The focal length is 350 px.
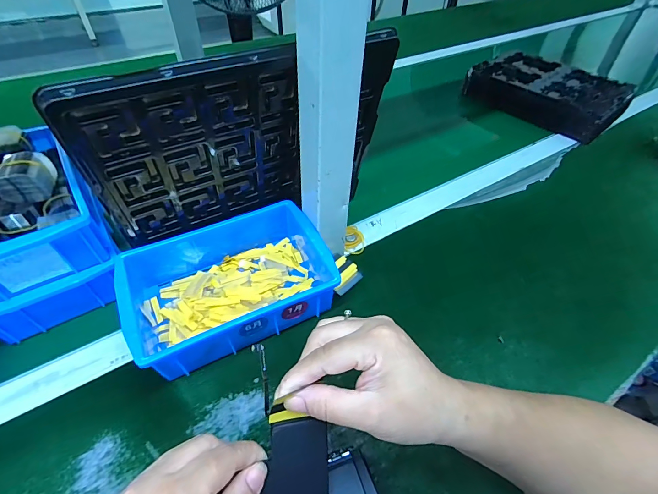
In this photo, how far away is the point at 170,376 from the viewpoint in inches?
13.15

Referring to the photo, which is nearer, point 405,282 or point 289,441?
point 289,441

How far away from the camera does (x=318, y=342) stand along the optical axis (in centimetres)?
22.9

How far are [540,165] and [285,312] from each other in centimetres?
54.0

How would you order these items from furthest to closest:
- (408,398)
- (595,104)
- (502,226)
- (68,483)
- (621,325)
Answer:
(595,104), (502,226), (621,325), (68,483), (408,398)

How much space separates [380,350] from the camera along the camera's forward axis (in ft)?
0.667

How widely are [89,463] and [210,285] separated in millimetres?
186

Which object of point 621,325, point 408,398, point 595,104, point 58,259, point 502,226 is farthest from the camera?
point 595,104

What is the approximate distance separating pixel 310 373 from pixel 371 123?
30.2 centimetres

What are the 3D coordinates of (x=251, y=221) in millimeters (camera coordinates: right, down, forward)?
(-93, -31, 421)

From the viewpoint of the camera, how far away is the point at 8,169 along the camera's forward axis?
34.0cm

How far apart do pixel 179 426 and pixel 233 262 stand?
0.181 meters

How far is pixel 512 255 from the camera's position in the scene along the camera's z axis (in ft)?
1.510

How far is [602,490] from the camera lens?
8.97 inches

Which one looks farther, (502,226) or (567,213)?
(567,213)

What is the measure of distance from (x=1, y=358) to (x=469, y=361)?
491 millimetres

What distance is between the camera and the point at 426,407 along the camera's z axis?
20.0 centimetres

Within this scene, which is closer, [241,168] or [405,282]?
[241,168]

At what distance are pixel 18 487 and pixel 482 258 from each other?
51.5 centimetres

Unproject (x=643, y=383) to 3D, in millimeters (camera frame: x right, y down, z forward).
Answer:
(894, 389, 954)

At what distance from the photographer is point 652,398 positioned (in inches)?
39.00

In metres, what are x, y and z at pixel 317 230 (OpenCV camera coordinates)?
(-0.013, -0.018, 0.389)

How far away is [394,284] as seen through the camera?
0.421 meters
